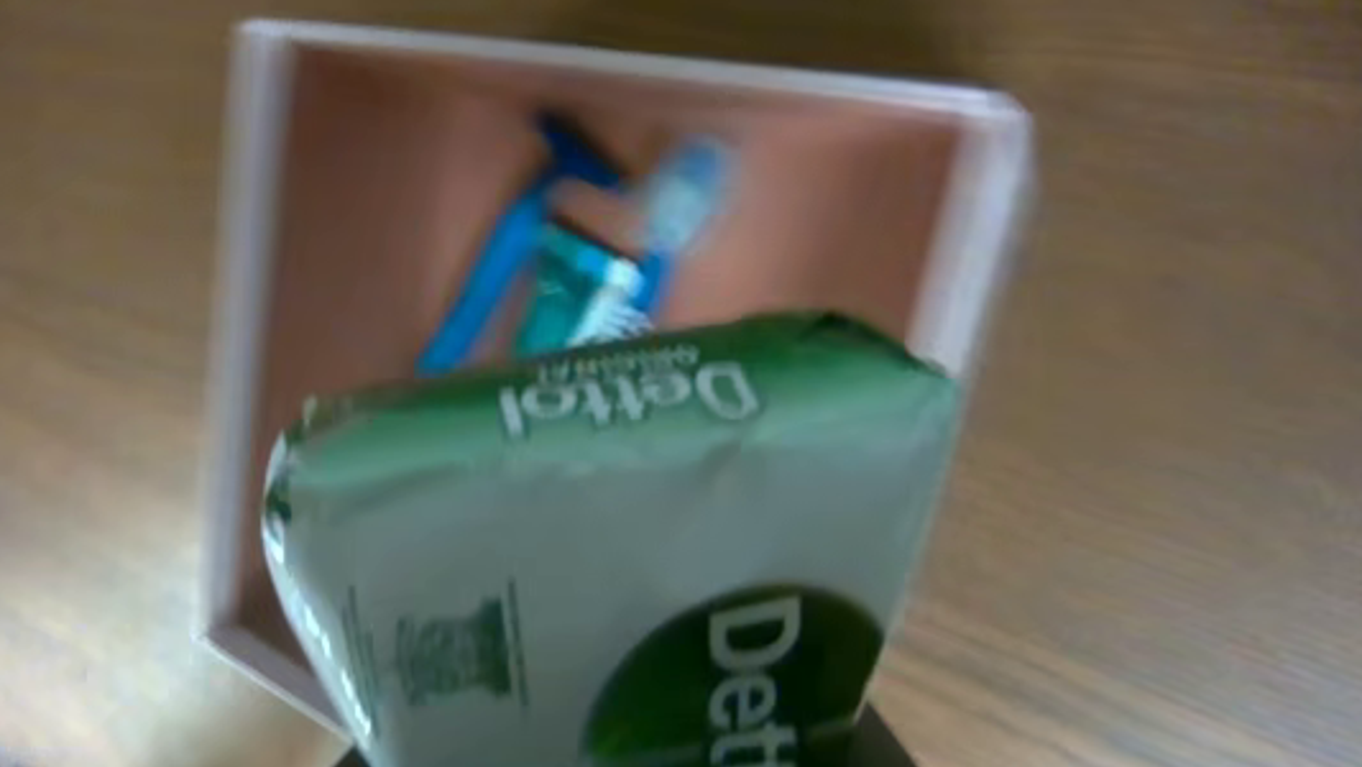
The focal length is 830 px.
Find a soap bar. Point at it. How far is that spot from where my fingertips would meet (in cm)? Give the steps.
Where the fingertips would meet: at (568, 732), depth ≈ 9.5 cm
Soap bar: at (596, 533), depth ≈ 5.9 cm
Forward = object depth - fingertip depth = 5.9 - 9.5 = -3.6 cm
Right of the fingertips ≈ 0.2 cm
Down from the fingertips ≈ -2.7 cm
Distance = √(forward² + right² + down²) = √((-3.6)² + 0.2² + (-2.7)²) = 4.5 cm
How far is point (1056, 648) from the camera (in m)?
0.230
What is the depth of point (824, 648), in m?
0.064
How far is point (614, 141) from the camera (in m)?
0.271
